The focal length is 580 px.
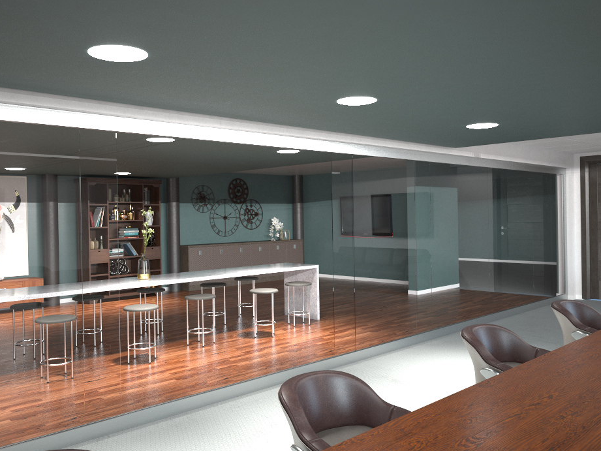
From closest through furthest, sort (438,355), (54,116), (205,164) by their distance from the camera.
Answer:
(54,116), (438,355), (205,164)

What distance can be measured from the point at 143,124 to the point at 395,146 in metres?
2.65

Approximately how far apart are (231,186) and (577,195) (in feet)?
20.6

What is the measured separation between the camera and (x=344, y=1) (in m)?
1.90

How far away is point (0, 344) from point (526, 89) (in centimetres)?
326

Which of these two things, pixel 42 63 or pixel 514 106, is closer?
pixel 42 63

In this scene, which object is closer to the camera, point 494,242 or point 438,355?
point 438,355

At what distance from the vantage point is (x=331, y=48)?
2438 millimetres

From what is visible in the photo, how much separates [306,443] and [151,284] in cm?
421

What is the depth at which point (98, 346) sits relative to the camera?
355 cm

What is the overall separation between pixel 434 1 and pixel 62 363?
282cm

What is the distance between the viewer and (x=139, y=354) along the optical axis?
567 cm

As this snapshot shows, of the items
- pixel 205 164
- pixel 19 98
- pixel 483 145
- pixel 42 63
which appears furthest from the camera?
pixel 205 164

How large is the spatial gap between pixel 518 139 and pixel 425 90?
2.70 metres

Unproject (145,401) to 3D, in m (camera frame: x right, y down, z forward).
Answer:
(-1.12, 1.28, 4.20)

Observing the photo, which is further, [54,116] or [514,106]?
[514,106]

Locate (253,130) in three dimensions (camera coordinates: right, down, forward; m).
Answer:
(-0.35, -0.71, 4.31)

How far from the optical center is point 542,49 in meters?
2.51

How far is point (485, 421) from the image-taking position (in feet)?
5.70

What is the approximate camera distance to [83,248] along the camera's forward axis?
348 cm

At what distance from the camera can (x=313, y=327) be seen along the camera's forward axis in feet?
22.6

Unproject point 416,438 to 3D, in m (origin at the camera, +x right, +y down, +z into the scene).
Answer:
(0.32, 0.59, 1.61)

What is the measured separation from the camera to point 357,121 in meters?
4.37
